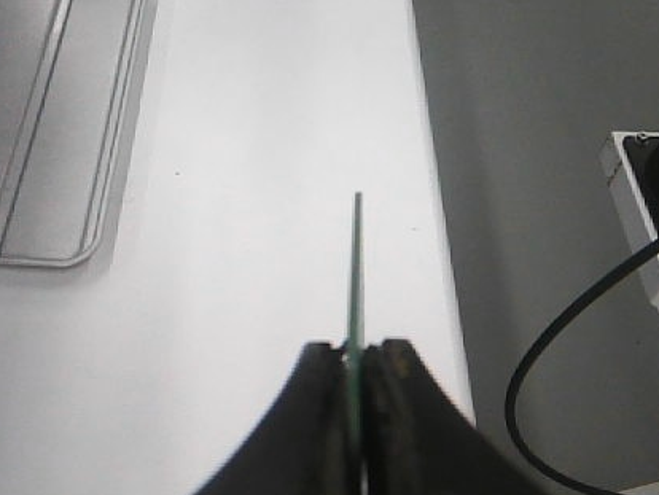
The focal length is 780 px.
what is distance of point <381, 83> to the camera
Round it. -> approximately 49 cm
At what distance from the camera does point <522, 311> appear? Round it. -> approximately 122 cm
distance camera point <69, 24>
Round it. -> approximately 48 cm
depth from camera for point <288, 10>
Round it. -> approximately 52 cm
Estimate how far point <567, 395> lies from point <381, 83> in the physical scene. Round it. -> approximately 80 cm
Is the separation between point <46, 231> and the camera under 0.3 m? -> nope
